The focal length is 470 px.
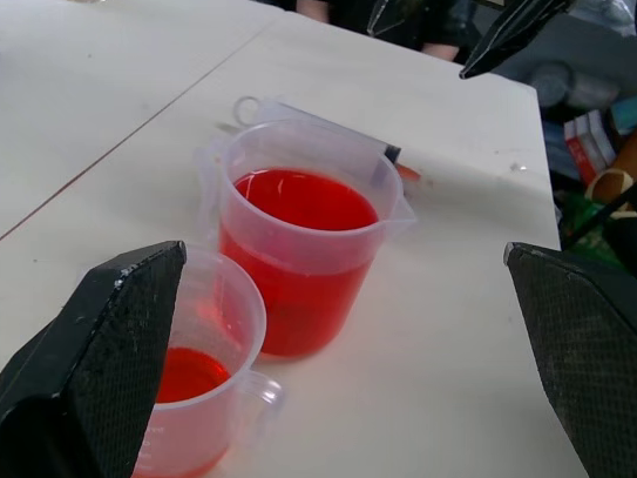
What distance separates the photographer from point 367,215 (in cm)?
25.1

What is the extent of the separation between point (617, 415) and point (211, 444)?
15.3 centimetres

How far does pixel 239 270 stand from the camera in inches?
7.49

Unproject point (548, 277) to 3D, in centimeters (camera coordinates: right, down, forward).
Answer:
(4.2, 0.7, 8.7)

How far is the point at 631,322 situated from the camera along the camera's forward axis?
67 mm

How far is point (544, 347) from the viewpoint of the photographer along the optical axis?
87 millimetres

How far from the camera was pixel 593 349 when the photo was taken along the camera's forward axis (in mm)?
73

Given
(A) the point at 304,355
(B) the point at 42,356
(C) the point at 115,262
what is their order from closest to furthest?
(B) the point at 42,356 < (C) the point at 115,262 < (A) the point at 304,355

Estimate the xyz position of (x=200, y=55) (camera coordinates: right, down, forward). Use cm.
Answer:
(-13.0, -20.1, 49.6)

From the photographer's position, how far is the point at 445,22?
895mm

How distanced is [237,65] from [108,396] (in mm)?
487

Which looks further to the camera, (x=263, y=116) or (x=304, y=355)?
(x=263, y=116)

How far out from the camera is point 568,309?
80mm

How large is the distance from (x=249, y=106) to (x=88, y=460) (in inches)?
16.15

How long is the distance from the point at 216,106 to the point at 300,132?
19.6 centimetres

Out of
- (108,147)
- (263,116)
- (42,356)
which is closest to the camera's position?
(42,356)

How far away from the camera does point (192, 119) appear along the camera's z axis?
0.399 metres

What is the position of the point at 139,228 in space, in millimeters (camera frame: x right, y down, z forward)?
(-115, -7, 294)

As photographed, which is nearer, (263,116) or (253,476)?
(253,476)

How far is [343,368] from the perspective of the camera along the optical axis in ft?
0.842

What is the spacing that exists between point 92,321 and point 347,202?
20.6 cm

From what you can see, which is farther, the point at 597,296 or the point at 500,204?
the point at 500,204

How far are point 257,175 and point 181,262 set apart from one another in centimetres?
16.2
